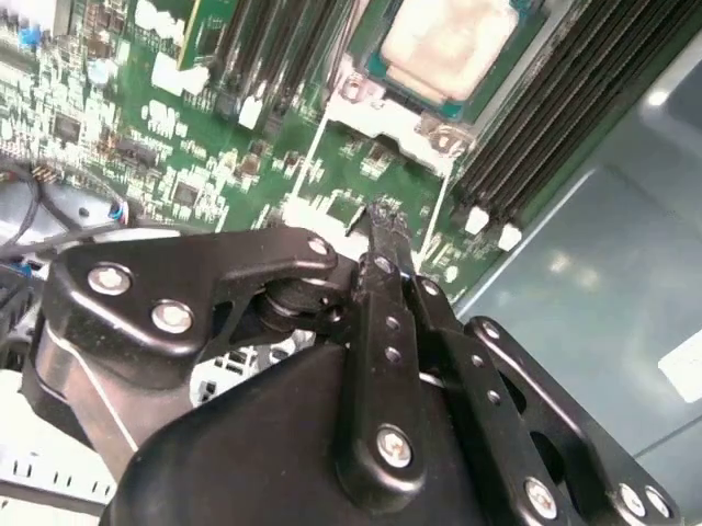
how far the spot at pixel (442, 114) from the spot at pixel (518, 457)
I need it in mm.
About 153 mm apart.
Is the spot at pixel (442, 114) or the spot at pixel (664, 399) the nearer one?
The spot at pixel (664, 399) is closer to the camera.
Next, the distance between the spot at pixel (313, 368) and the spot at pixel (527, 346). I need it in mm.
Estimated: 149 mm.
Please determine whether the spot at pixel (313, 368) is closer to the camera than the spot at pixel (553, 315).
Yes
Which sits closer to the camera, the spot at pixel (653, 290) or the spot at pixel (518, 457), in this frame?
Going with the spot at pixel (518, 457).
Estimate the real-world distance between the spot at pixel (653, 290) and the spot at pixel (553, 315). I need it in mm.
44 mm or so.
